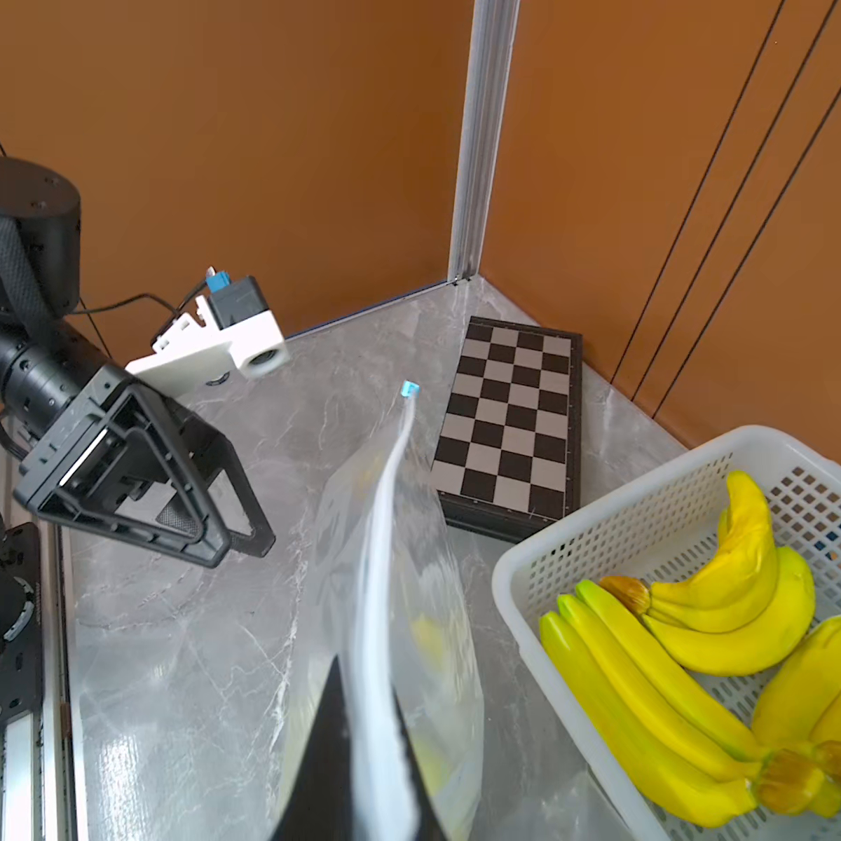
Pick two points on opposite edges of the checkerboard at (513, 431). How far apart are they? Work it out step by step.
Real span ≈ 15.8 cm
Edge pixels: (444, 421), (579, 441)
Span in the image = √((579 − 444)² + (441 − 421)²) = 136 px
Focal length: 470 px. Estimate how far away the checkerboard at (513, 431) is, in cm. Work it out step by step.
Distance from the camera = focal length × real span / span in the image = 470 × 15.8 / 136 = 54.6 cm
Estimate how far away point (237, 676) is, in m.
0.440
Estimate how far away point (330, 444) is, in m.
0.616
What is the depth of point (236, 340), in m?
0.275
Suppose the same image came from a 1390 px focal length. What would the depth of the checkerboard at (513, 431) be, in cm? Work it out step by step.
Distance from the camera = focal length × real span / span in the image = 1390 × 15.8 / 136 = 161.5 cm
